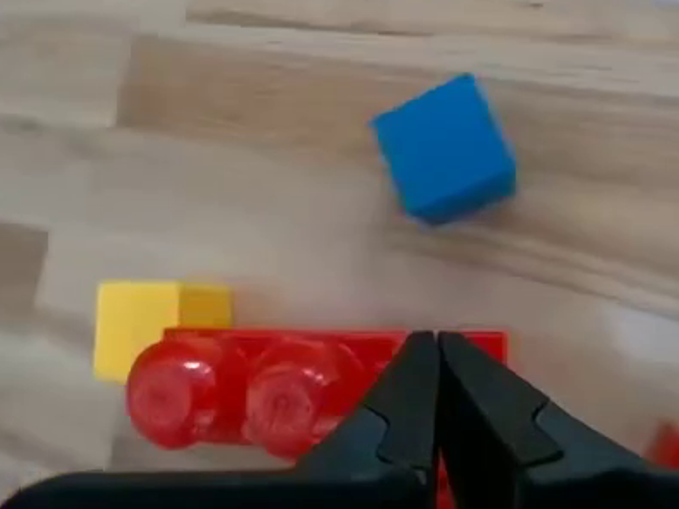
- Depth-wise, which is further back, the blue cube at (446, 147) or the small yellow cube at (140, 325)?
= small yellow cube
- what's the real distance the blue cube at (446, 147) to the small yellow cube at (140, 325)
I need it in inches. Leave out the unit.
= 4.2
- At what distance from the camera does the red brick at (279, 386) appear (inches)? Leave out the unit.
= 5.1
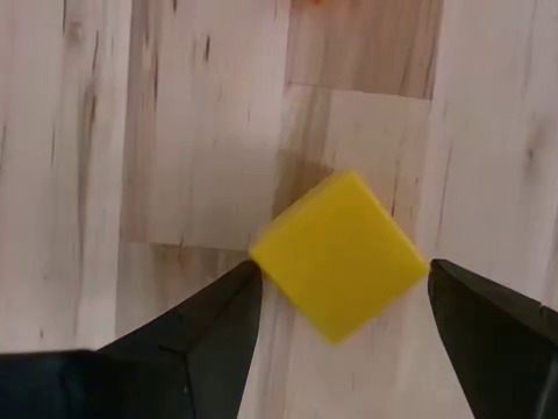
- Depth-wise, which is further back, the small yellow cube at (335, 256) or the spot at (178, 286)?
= spot at (178, 286)
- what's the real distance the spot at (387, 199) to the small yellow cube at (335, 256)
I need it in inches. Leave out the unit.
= 1.4
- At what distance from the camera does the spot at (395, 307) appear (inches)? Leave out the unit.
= 4.5
